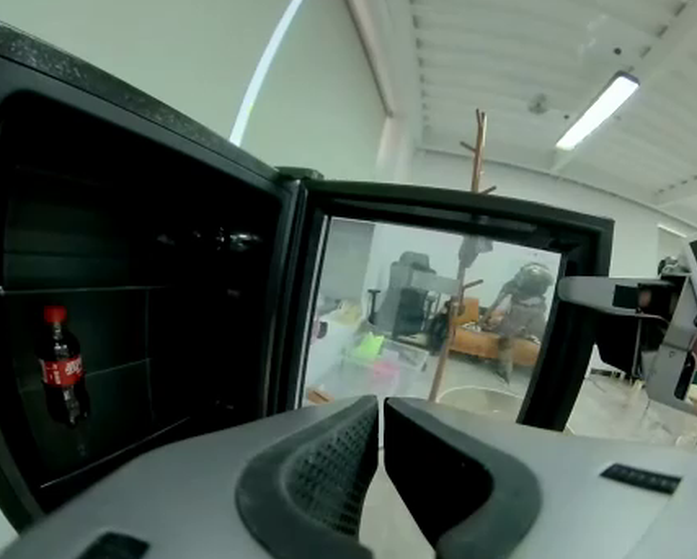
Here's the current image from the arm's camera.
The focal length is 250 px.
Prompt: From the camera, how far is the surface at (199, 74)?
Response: roughly 60.4 centimeters

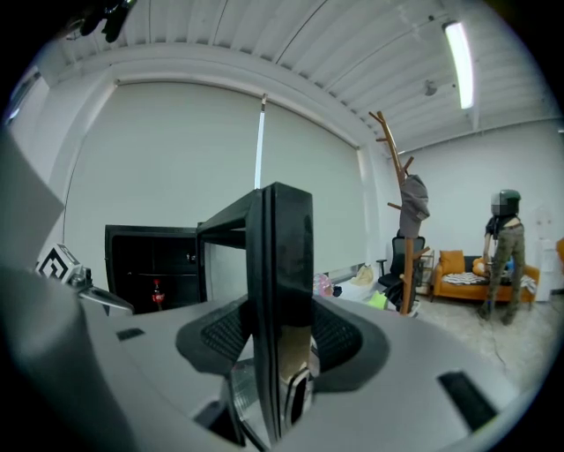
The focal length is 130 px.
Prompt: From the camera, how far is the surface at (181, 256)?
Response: roughly 40.4 centimeters

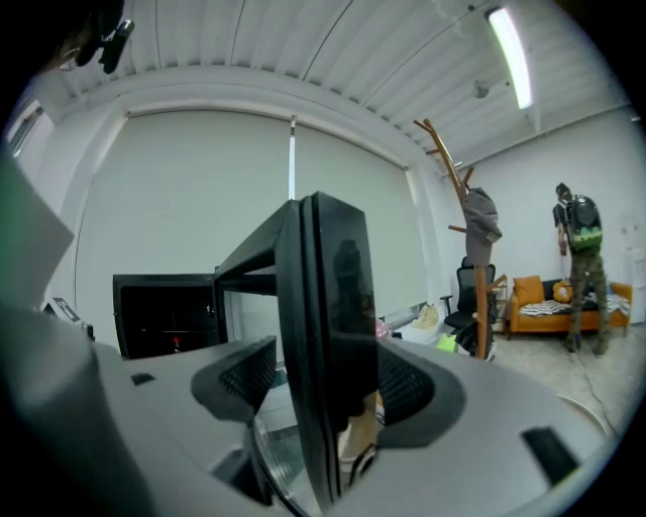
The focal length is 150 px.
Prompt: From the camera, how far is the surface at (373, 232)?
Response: roughly 144.5 centimeters

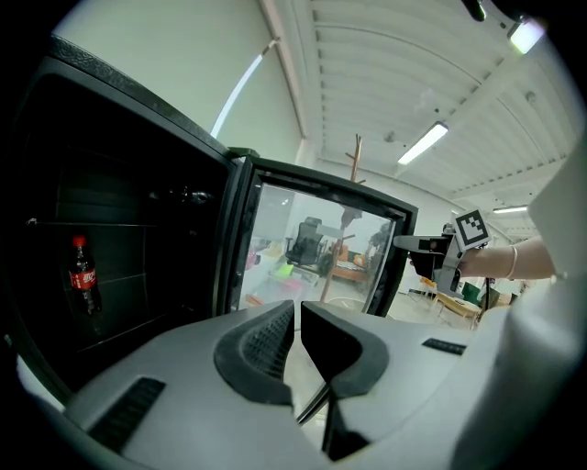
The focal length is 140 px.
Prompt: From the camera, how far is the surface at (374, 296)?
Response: roughly 25.6 centimeters

